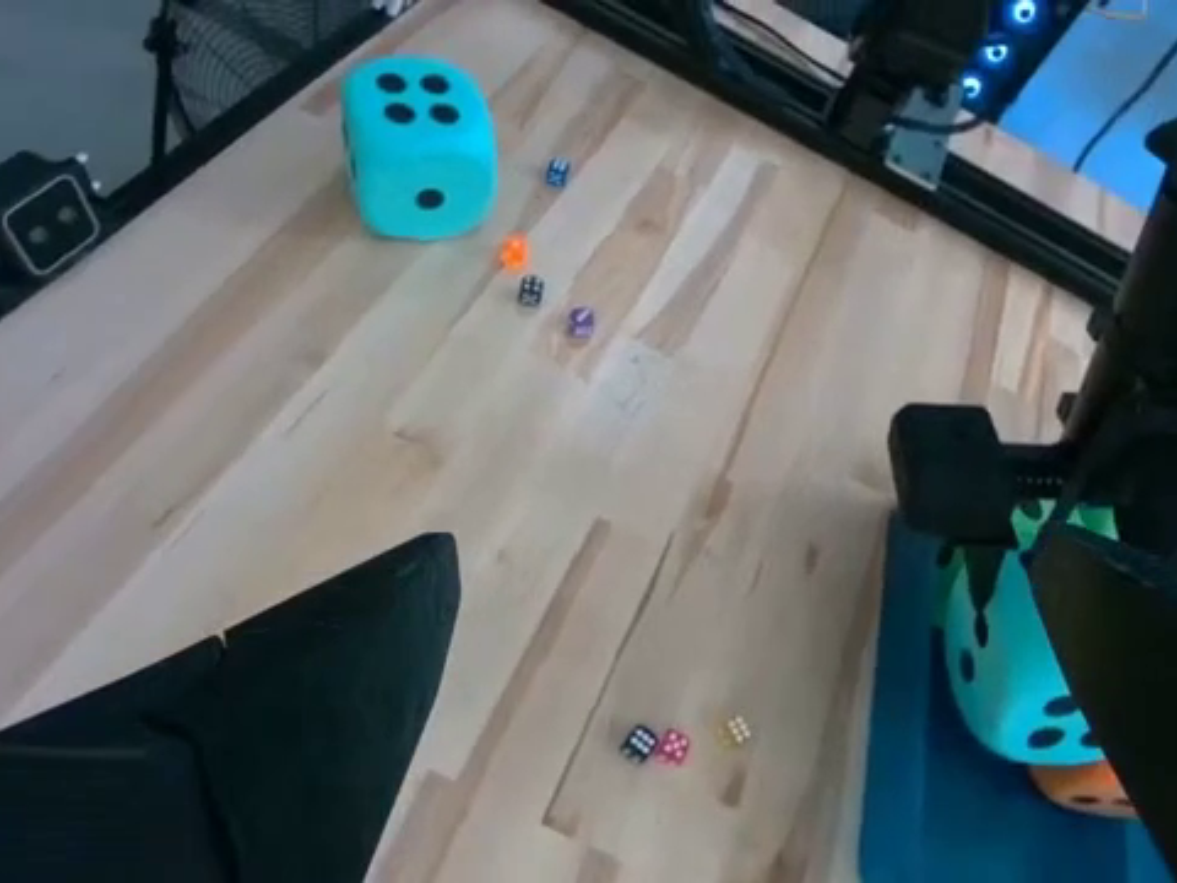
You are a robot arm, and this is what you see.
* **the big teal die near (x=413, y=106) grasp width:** 8.3 centimetres
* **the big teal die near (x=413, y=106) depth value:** 46.1 centimetres
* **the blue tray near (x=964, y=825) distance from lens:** 43.1 centimetres
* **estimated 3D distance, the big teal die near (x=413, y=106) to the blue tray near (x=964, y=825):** 51.0 centimetres
